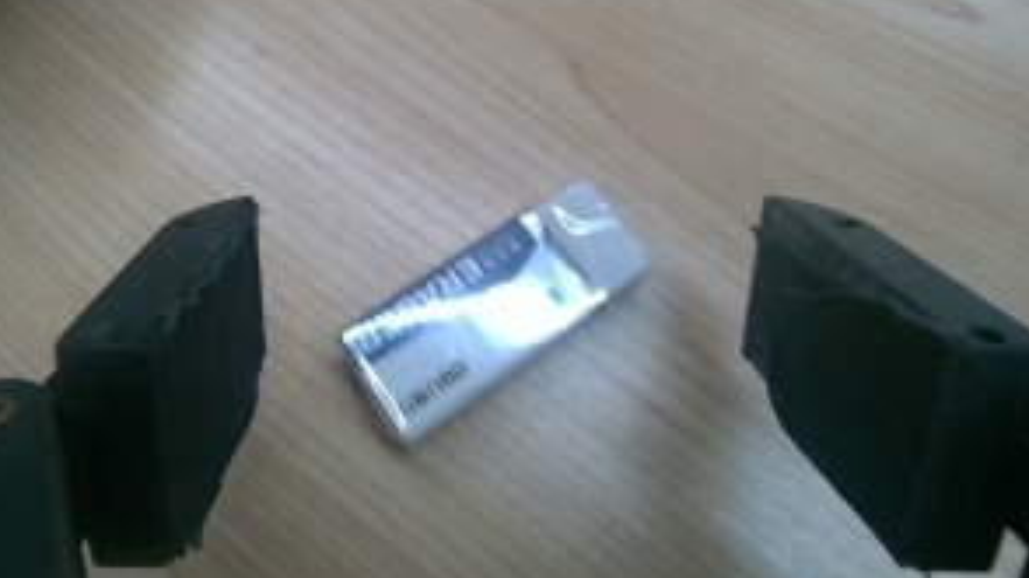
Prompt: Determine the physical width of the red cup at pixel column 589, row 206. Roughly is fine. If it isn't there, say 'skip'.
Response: skip

